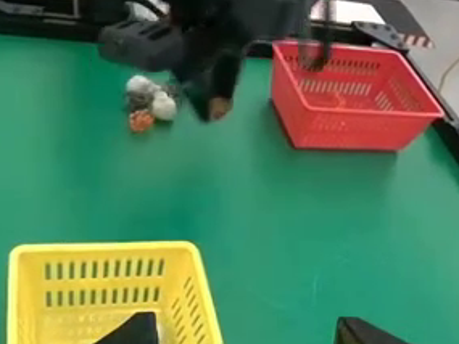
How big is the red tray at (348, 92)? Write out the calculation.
Real span ≈ 17.1 cm
Edges: (270, 94), (434, 99)
Apparent span = √((434 − 270)² + (99 − 94)²) = 164 px
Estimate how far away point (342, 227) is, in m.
0.46
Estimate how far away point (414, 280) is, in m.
0.44
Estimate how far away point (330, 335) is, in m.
0.39
